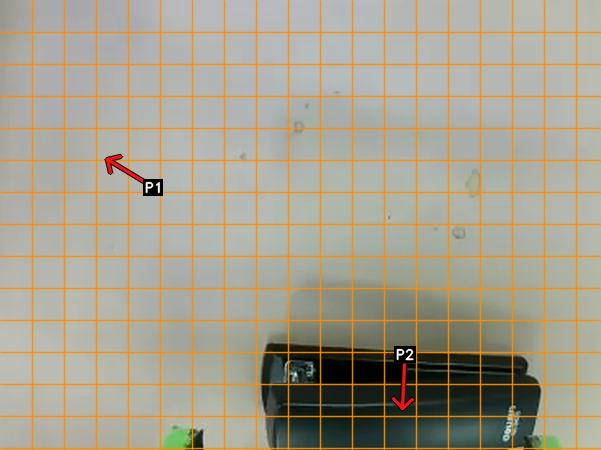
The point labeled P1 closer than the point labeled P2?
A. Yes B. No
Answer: B
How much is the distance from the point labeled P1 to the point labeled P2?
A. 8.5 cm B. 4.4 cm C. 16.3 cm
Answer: C
